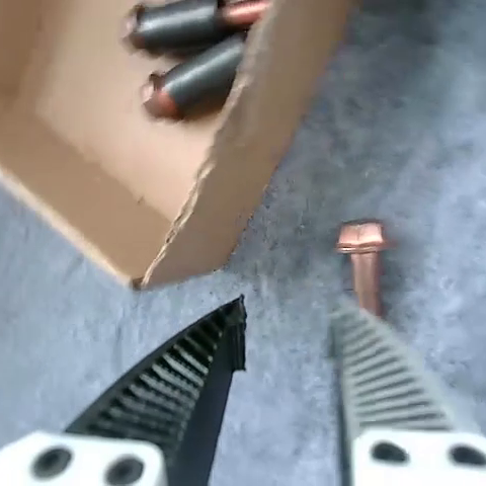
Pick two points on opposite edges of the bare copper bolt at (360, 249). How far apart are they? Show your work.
Actual size ≈ 2.6 cm
Edge pixels: (357, 298), (362, 223)
Size in pixels = √((362 - 357)² + (298 - 223)²) = 75 px
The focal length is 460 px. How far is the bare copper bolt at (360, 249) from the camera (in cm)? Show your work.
Depth = focal length × actual size / size in pixels = 460 × 2.6 / 75 = 15.9 cm
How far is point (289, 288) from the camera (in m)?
0.174
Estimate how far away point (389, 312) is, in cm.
15.6
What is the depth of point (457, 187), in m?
0.144
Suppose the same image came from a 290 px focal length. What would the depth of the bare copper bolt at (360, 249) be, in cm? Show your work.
Depth = focal length × actual size / size in pixels = 290 × 2.6 / 75 = 10.1 cm
